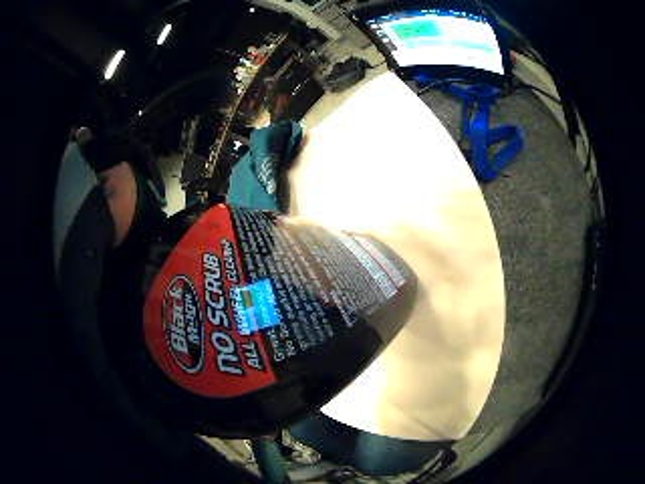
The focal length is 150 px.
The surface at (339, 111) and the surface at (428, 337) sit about 10.5 in from each other.
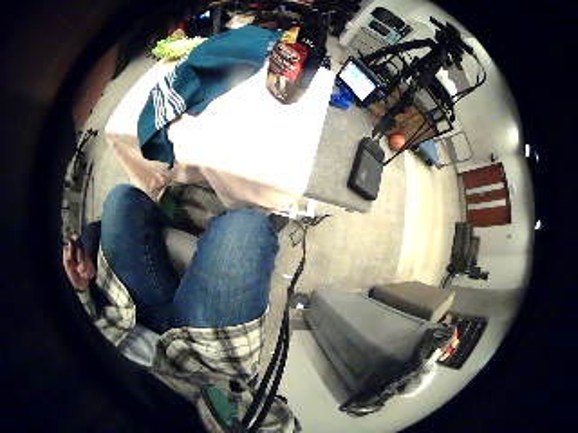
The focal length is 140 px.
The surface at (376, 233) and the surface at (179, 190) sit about 56.0 in from each other.
